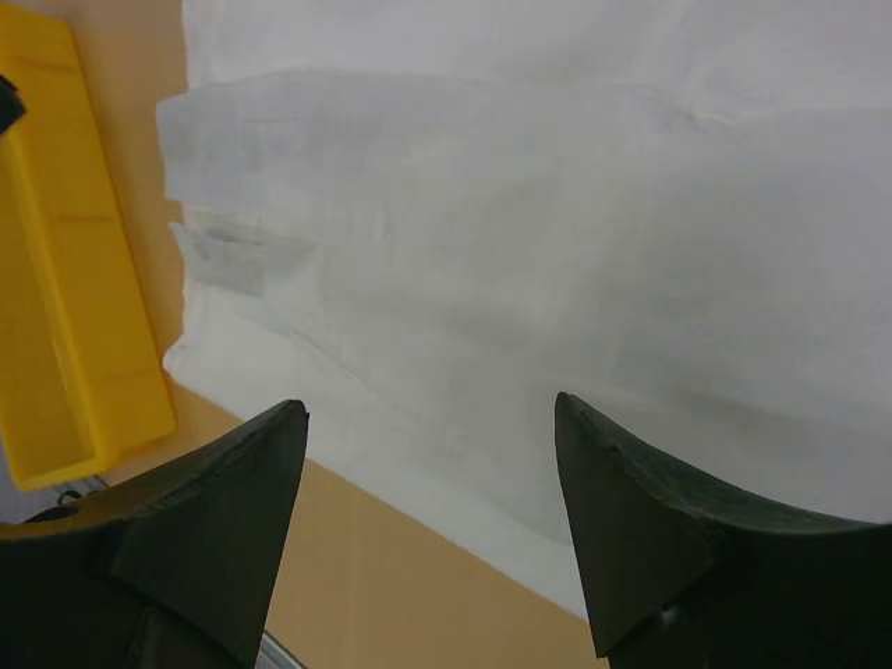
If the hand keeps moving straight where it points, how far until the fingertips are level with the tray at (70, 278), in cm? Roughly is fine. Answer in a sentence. Measured along the approach axis, the fingertips are short of the tray at (70, 278) by 20cm.
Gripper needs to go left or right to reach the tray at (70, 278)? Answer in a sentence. Measured against the claw, the tray at (70, 278) lies left.
